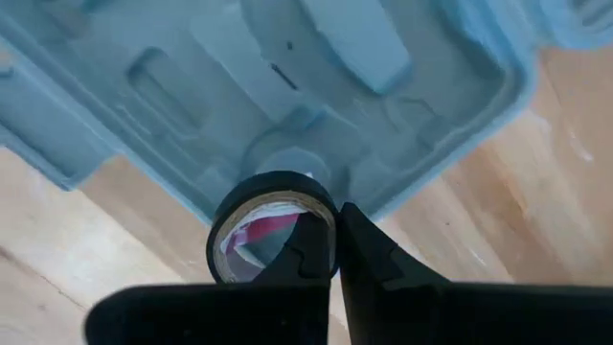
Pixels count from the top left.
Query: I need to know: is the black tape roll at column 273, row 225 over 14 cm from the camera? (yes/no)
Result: no
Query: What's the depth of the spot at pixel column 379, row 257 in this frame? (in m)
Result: Roughly 0.069 m from the viewpoint.
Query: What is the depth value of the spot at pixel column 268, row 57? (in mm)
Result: It's about 109 mm away.
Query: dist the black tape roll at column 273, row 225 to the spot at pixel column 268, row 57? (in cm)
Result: I get 5.9 cm.
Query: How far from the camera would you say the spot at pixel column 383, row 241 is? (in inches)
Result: I'd estimate 3.0 in.
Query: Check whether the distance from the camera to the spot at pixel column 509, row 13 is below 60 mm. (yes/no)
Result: no
